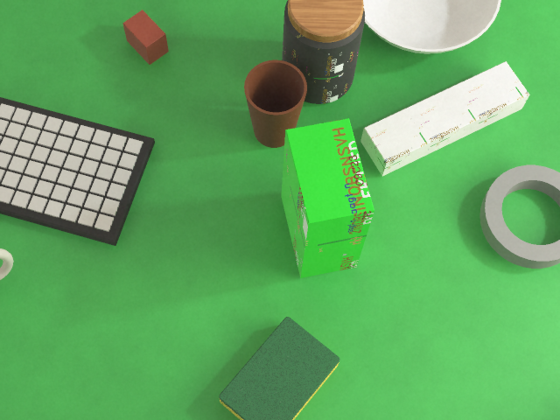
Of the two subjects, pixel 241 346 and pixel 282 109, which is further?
pixel 282 109

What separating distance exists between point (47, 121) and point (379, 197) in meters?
0.381

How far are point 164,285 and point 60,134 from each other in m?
0.211

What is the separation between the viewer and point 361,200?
834 mm

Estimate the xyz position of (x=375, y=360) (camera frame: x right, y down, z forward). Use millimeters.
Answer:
(99, 156, 942)

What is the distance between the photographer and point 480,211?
1.006 metres

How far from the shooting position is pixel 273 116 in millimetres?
944

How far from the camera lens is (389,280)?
976 millimetres

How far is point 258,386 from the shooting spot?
0.903 meters

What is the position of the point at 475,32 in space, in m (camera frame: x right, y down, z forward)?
(0.227, -0.205, 1.055)

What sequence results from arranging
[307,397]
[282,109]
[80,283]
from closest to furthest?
[307,397] → [80,283] → [282,109]

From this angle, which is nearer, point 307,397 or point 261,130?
point 307,397

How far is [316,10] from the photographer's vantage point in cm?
93.4

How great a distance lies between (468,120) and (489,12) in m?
0.143

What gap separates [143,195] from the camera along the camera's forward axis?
3.302ft

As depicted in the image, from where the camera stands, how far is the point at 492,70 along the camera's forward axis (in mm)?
1038

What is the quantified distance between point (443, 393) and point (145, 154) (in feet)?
1.346
